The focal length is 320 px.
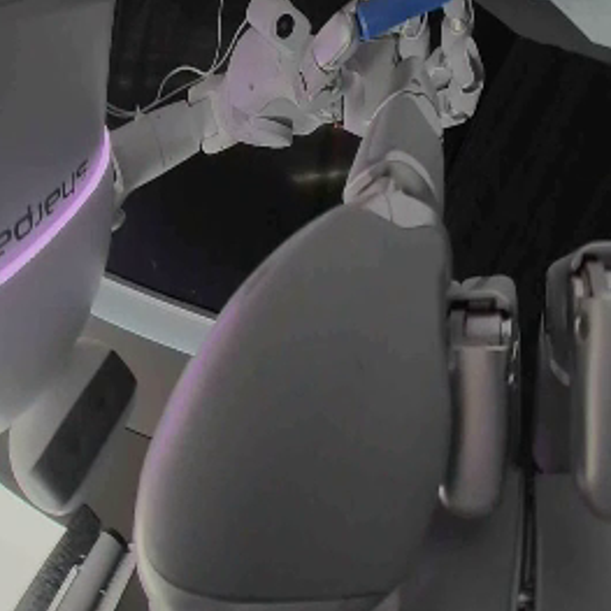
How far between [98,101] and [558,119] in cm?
94.4

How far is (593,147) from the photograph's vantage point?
1.549 feet

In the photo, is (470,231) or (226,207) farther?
(226,207)

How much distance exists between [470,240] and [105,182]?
103.6 centimetres

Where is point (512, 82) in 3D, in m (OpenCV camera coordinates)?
(0.675, -0.583, 0.777)

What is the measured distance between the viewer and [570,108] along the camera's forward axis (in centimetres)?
53.9

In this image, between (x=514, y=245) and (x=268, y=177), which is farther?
(x=268, y=177)

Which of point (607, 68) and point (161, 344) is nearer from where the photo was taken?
point (607, 68)

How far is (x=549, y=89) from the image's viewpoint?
0.612 meters

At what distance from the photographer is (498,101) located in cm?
85.2

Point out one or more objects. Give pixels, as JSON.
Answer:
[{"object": "blue cylinder", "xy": [405, 5]}]

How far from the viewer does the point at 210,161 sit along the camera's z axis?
1155mm

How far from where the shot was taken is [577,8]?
18.1cm

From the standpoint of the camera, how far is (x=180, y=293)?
1669 mm

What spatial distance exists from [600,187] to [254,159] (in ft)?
3.545

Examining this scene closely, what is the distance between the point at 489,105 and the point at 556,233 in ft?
1.812

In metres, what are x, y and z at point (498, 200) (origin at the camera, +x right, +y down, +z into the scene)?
(0.594, -0.249, 0.828)

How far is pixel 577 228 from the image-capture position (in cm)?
52.4
